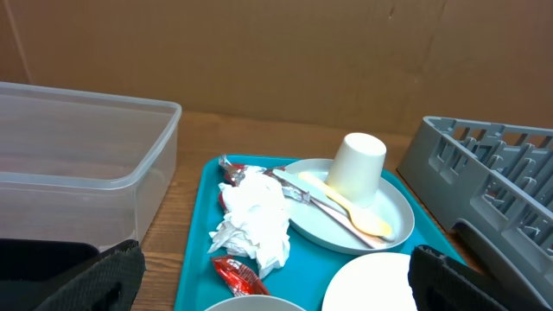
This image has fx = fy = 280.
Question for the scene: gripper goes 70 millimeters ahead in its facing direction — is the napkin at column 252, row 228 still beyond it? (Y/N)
Y
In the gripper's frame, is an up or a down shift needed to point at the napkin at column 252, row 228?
Down
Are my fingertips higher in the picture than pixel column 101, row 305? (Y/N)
Y
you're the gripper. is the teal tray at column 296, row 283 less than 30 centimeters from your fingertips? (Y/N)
Y
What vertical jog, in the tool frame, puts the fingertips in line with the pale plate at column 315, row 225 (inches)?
6.0 inches down
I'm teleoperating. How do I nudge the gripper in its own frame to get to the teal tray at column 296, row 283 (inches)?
0.8 inches right / 6.4 inches down / 4.8 inches forward
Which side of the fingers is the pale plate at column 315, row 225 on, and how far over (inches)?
1.8 inches right
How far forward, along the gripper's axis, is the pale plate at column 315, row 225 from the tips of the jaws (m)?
About 0.198 meters
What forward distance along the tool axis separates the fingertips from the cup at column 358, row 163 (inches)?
About 9.9 inches
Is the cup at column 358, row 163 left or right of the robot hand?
Right
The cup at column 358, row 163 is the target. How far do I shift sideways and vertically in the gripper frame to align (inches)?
4.1 inches right / 3.8 inches down
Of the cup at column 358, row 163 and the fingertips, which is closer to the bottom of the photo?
The fingertips
